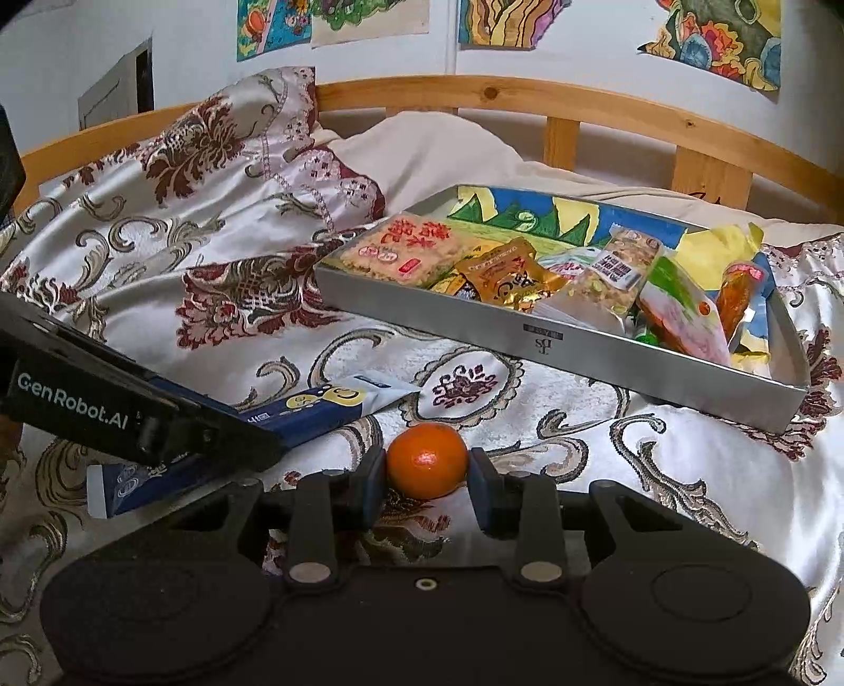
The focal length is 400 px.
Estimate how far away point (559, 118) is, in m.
0.449
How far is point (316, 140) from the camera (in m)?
0.501
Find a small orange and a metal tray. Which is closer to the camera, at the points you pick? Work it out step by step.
Small orange: pixel (429, 456), depth ≈ 13.6 cm
Metal tray: pixel (666, 374), depth ≈ 18.7 cm
Compare the depths: 13.6 < 18.7
Closer to the camera: small orange
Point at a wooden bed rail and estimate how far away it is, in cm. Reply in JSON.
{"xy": [719, 158], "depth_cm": 36.5}
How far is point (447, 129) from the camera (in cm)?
47.3
